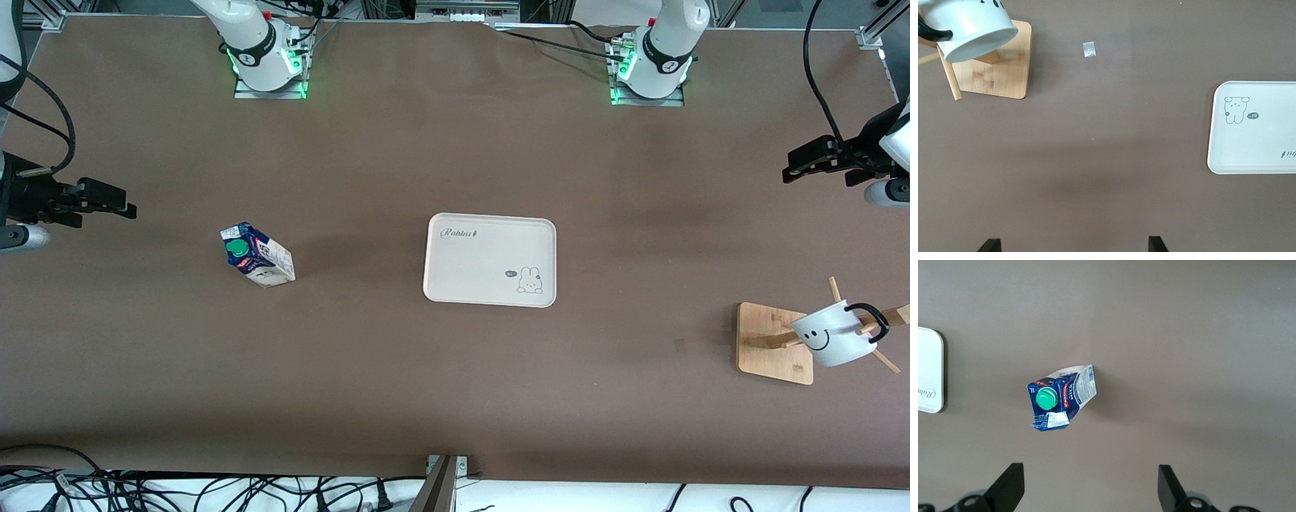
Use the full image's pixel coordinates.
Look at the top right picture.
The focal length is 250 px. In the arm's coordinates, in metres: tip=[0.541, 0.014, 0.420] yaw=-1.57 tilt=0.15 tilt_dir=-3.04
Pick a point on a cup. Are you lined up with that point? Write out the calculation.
Cup: pixel (965, 21)
Going straight down, the gripper lands at: (1084, 132)
Error right in the image ≈ -0.118 m
Error up in the image ≈ 0.170 m
Image right, in the arm's axes = (cos(yaw), sin(yaw)) = (cos(-1.57), sin(-1.57)) = (0.001, -1.000)
Image up, in the arm's axes = (-sin(yaw), cos(yaw)) = (1.000, 0.001)
Move = error right × image right + error up × image up = -0.118 × (0.001, -1.000) + 0.170 × (1.000, 0.001) = (0.170, 0.118) m
New position = tip + move = (0.541, 0.014) + (0.170, 0.118) = (0.711, 0.132) m
Length of the move = √(0.170² + 0.118²) = 0.207 m
Lined up (within 0.02 m)? 0.207 ≥ 0.02, so no
